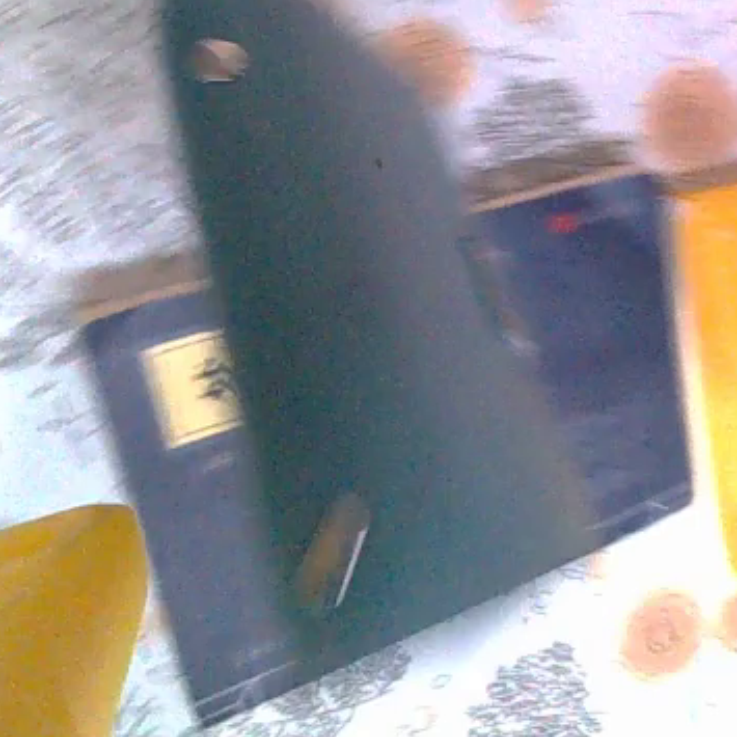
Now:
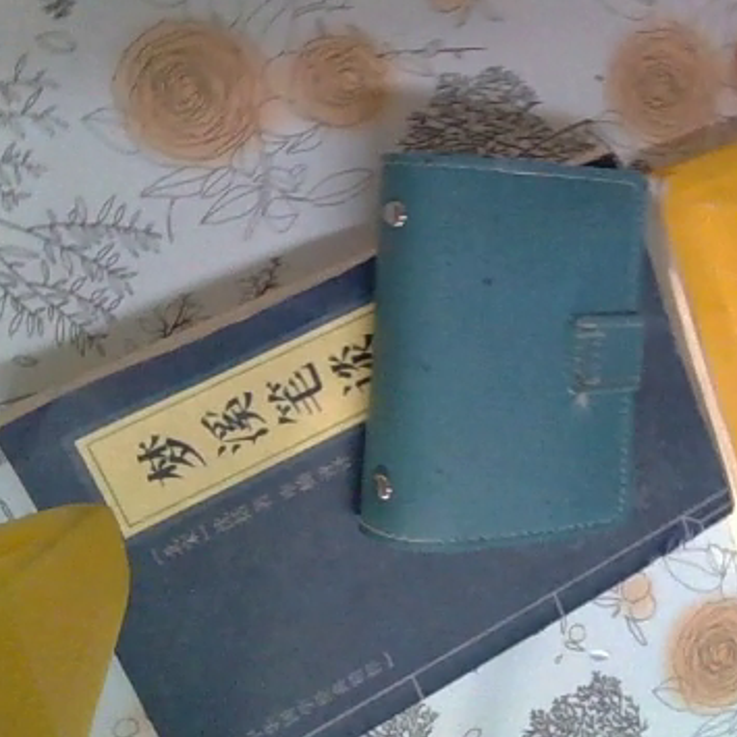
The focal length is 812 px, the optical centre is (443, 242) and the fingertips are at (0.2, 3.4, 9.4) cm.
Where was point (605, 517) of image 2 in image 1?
[585, 494]
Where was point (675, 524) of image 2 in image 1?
[643, 508]
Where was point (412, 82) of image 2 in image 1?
[485, 79]
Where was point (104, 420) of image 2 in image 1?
[168, 336]
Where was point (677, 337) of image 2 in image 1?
[673, 343]
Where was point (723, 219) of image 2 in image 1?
[731, 247]
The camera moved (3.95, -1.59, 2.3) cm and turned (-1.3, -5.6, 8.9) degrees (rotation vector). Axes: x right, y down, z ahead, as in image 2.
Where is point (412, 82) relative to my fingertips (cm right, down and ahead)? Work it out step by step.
Same point in image 1: (485, 79)
Lens distortion: small
Without the rotation = (485, 79) rotated by (1.3, 5.6, -8.9) degrees = (538, 48)
Disparity in x = 538 − 412 = 126 px
Pixels from centre = 538 − 443 = 95 px
Depth = (focal length × move right − pixels from centre × move ahead) / disparity = (812 × 3.95 − 95 × 2.3) / 126 = (3207.4 − 218.5) / 126 = 2988.9 / 126 = 23.7 cm
Right of the camera = (x − centre x) × depth / focal length = (412 − 443) × 23.7 / 812 = -0.9 cm
Down from the camera = (y − centre y) × depth / focal length = (82 − 242) × 23.7 / 812 = -4.7 cm
Offset = (right, down, depth) − fingertips = (-0.9, -4.7, 23.7) − (0.2, 3.4, 9.4) = (-1.1, -8.1, 14.3) cm
If I closed now, would that point be between the fingertips? no
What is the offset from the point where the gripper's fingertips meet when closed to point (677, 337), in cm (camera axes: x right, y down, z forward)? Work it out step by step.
Same point in image 1: (673, 343)
Lens distortion: small
Without the rotation = (673, 343) rotated by (1.3, 5.6, -8.9) degrees = (773, 283)
Disparity in x = 773 − 677 = 96 px
Pixels from centre = 773 − 443 = 330 px
Depth = (focal length × move right − pixels from centre × move ahead) / disparity = (812 × 3.95 − 330 × 2.3) / 96 = (3207.4 − 759) / 96 = 2448.4 / 96 = 25.5 cm
Right of the camera = (x − centre x) × depth / focal length = (677 − 443) × 25.5 / 812 = 7.3 cm
Down from the camera = (y − centre y) × depth / focal length = (337 − 242) × 25.5 / 812 = 3.0 cm
Offset = (right, down, depth) − fingertips = (7.3, 3.0, 25.5) − (0.2, 3.4, 9.4) = (7.1, -0.4, 16.1) cm
If I closed now, would that point be between the fingertips? no
